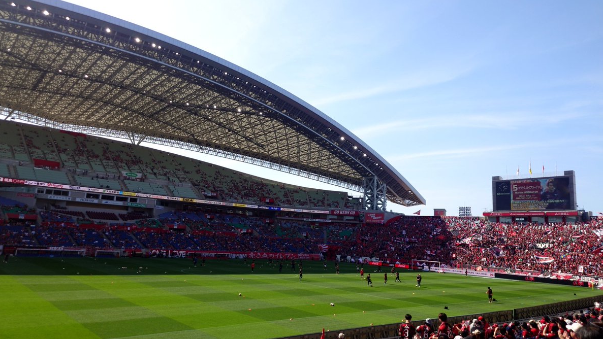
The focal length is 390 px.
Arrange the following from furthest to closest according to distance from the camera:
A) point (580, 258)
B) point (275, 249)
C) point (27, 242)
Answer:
point (275, 249), point (580, 258), point (27, 242)

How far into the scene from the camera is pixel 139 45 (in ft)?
142

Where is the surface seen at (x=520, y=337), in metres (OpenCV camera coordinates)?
(9.02, 6.92, 16.10)

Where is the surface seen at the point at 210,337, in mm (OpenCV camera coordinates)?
(-3905, 7204, 16800)

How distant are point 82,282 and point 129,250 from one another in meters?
24.3

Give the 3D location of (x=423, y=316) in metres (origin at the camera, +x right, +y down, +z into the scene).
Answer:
(7.39, 8.92, 23.72)

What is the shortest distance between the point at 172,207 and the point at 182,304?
5026 centimetres

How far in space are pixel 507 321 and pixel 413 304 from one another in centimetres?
830

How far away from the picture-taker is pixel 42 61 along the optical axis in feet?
156

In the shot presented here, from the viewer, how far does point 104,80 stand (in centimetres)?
5209

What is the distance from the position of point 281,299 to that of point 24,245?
3313 cm

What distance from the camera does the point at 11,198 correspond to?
54.3 meters

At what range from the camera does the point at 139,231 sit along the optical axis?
5788cm

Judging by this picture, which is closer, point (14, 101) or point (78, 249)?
point (78, 249)

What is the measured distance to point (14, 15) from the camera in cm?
3822

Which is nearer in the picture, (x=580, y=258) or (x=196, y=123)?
(x=580, y=258)

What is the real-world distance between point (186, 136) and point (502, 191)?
195ft

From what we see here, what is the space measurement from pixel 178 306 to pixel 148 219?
146ft

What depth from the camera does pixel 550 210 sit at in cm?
6480

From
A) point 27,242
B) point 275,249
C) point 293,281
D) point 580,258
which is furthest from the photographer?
point 275,249

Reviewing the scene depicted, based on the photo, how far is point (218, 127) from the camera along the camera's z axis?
70.3 meters

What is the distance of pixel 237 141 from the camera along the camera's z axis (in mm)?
76213
